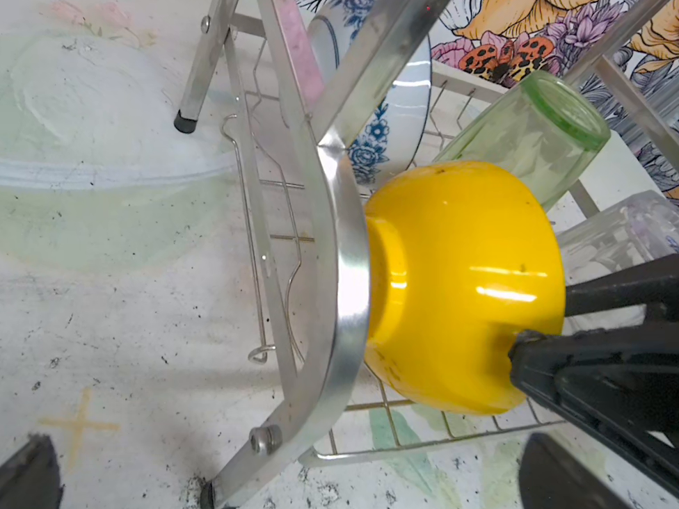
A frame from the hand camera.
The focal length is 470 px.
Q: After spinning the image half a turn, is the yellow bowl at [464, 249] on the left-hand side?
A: yes
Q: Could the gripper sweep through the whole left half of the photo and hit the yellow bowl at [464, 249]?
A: no
